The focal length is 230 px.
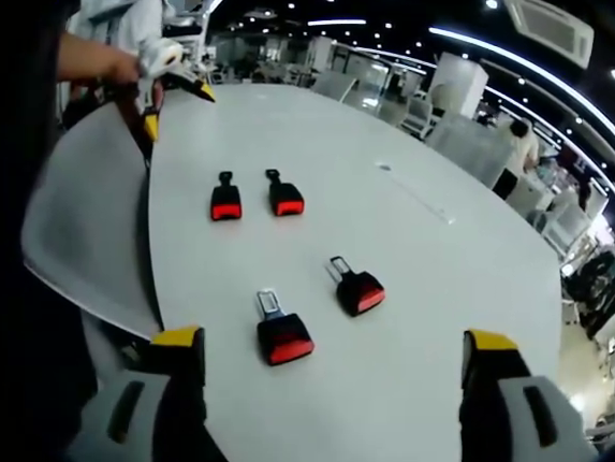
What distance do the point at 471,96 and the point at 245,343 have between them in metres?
5.444

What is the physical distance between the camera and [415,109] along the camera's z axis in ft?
8.372

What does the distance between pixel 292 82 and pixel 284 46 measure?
122.3 cm

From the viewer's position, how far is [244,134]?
634 millimetres

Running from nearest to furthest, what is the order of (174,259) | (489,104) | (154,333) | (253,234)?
1. (154,333)
2. (174,259)
3. (253,234)
4. (489,104)

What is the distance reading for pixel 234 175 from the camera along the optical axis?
0.454m

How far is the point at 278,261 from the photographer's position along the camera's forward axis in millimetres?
312

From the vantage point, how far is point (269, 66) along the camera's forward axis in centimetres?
457.6

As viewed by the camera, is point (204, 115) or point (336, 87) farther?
point (336, 87)

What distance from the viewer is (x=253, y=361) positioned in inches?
8.06

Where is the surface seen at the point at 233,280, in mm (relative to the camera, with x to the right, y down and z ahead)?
(-95, 63, 274)

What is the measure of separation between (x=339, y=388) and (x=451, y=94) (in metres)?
5.261

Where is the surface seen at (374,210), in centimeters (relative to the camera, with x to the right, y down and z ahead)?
(13.6, -4.3, 45.1)

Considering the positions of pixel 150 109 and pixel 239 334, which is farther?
pixel 150 109

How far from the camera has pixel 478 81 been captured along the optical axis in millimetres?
2953

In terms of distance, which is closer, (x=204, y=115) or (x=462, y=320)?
(x=462, y=320)

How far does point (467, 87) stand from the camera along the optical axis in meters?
3.075

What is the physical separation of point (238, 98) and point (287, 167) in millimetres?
870

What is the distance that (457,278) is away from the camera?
0.345 metres

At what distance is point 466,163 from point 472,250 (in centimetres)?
73.5

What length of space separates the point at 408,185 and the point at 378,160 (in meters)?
0.144

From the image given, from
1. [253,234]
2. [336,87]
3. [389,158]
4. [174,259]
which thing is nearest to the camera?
[174,259]

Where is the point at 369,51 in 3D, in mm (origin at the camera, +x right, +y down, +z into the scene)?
(1736, -5398, 5032)
